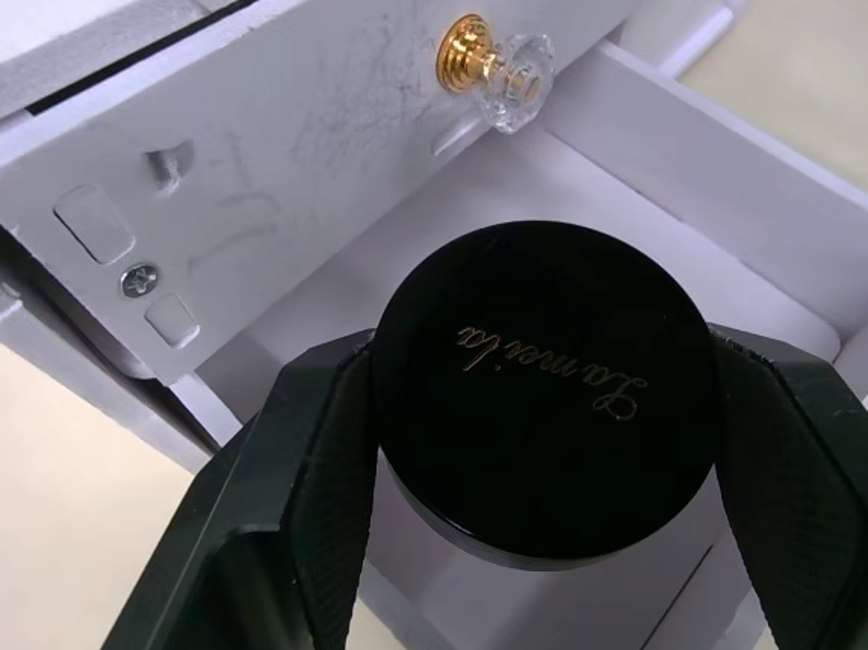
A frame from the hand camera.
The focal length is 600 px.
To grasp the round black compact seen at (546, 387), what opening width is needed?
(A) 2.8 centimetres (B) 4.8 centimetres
B
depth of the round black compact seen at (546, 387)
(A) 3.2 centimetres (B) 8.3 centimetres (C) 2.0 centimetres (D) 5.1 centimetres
B
